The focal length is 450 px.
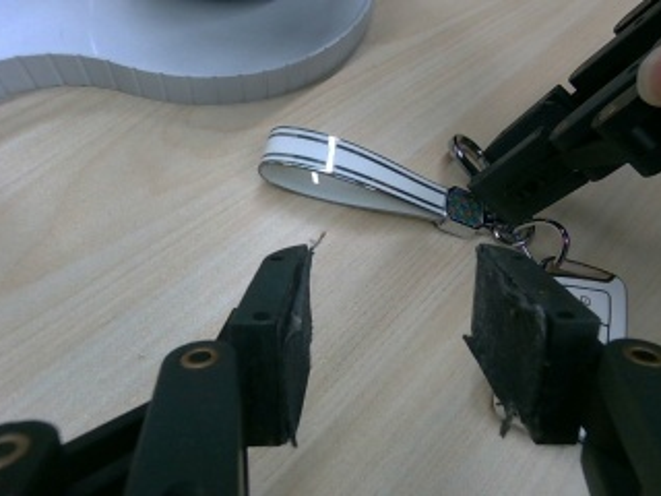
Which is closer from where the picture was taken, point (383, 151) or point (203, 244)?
point (203, 244)

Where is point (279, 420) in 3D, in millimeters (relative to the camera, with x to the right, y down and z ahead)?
(-8, 29, 75)

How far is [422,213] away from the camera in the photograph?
0.170 metres

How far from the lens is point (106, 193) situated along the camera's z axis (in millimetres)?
167

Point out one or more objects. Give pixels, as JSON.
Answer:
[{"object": "fob", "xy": [595, 300]}]

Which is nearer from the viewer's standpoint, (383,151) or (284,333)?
(284,333)

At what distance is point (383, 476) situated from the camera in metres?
0.138

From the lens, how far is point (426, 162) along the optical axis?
7.54 inches

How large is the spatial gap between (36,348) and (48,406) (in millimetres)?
19

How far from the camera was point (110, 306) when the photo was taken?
15.0cm

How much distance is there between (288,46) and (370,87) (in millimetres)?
41

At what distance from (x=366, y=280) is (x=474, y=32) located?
0.508ft

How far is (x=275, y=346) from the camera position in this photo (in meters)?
0.072

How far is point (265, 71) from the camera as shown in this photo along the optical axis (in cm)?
18.2

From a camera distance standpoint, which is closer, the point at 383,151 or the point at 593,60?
the point at 593,60

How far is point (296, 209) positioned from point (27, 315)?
0.094 meters

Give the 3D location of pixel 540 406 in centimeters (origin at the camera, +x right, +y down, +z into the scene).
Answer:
(3.5, 2.6, 7.2)

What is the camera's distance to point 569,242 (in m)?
0.180
